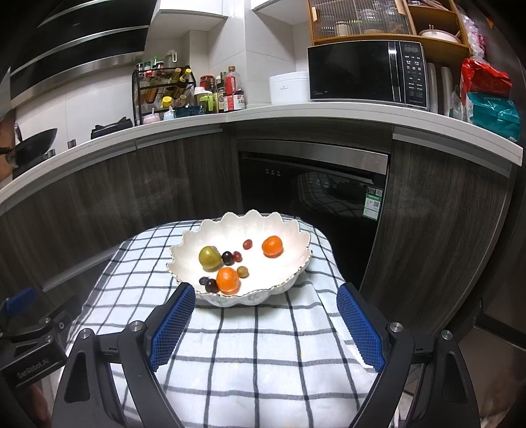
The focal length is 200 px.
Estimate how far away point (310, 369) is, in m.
0.217
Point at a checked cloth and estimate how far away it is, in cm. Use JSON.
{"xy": [282, 361], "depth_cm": 23.5}
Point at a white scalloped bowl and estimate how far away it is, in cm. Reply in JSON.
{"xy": [271, 275], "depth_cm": 39.0}
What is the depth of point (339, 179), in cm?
52.1
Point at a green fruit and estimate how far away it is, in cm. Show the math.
Position in the image: (209, 256)
Endpoints: (200, 263), (218, 251)
Span in pixels = √((218 − 200)² + (263 − 251)²) = 22 px
Actual span ≈ 4.5 cm
Distance from the camera = focal length × actual span / span in pixels = 200 × 4.5 / 22 = 40.9 cm
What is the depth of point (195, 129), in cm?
67.7
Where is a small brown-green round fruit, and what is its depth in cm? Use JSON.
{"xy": [242, 271], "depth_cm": 38.6}
